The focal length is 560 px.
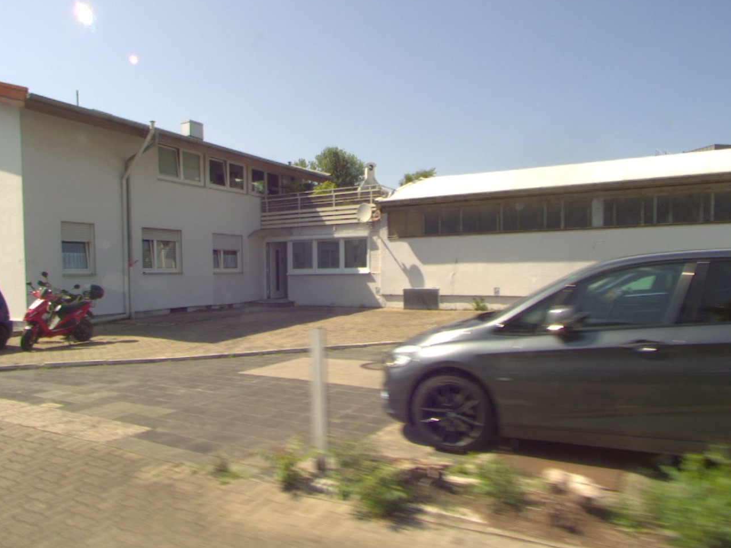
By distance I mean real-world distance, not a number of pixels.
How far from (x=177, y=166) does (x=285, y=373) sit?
11906 mm

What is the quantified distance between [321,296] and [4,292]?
1139cm

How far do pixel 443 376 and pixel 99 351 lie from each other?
7687mm

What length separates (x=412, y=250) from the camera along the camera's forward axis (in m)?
19.0

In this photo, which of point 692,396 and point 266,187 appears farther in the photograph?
point 266,187

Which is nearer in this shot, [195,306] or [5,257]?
[5,257]

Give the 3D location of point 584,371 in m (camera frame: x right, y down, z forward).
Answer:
(1.57, 0.68, 4.21)

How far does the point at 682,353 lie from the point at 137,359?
824 centimetres

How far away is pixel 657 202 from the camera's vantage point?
1605 cm

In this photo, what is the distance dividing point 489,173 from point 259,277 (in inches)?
370

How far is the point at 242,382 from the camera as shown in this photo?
726 cm

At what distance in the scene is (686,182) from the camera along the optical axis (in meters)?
15.8

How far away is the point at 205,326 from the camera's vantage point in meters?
13.8

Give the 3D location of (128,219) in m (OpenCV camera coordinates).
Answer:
(-6.82, -1.51, 15.57)

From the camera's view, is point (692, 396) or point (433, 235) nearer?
point (692, 396)

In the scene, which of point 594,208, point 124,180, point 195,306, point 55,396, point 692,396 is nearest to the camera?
point 692,396

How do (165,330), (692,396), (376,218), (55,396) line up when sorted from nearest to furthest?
(692,396)
(55,396)
(165,330)
(376,218)

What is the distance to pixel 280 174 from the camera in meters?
23.0

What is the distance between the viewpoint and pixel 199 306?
740 inches

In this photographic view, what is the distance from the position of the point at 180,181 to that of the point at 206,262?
2.76m

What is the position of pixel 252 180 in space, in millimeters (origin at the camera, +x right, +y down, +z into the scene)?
(-4337, -3448, 21145)

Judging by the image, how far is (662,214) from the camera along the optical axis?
1596 cm

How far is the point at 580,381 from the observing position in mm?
4194
